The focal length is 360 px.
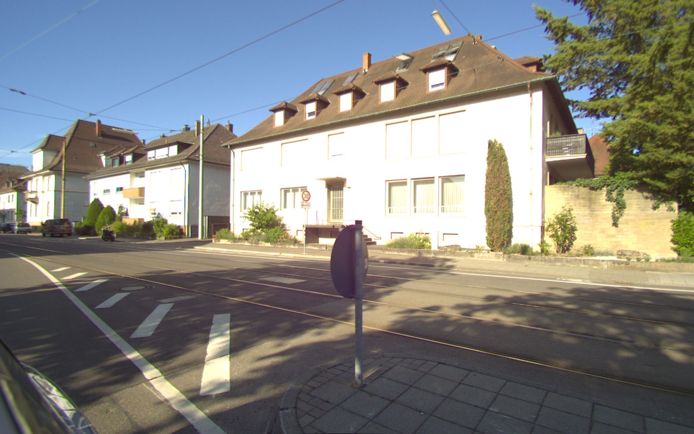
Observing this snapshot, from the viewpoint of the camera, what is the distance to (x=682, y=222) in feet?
44.0

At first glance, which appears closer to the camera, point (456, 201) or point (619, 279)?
point (619, 279)

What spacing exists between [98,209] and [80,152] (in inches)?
756

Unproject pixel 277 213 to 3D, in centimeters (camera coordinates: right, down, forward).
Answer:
(-457, -17, 2544)

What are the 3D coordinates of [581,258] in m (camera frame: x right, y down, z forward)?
(8.64, 1.51, 12.98)

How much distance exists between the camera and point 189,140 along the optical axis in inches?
1558

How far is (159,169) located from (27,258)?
947 inches

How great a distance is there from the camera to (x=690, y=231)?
13.2 meters

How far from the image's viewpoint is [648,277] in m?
10.9

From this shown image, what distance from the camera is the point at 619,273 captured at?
11.5 meters

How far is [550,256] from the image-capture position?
44.5 ft

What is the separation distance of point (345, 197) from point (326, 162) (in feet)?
8.72

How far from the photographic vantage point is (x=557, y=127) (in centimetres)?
1974

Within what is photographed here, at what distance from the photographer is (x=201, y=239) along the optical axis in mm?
29674

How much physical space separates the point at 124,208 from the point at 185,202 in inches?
481

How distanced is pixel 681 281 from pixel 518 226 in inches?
242

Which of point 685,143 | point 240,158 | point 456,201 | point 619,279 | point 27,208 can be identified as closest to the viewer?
point 619,279

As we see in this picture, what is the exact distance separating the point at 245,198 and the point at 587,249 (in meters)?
22.5

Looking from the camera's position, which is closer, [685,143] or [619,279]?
[619,279]

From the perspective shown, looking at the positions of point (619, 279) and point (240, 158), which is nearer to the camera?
point (619, 279)

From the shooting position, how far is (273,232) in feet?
75.7

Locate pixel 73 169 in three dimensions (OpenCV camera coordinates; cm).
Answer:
(-3804, -646, 5122)

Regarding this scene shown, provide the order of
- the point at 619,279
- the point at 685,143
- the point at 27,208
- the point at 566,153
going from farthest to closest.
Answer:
the point at 27,208 > the point at 566,153 > the point at 685,143 > the point at 619,279
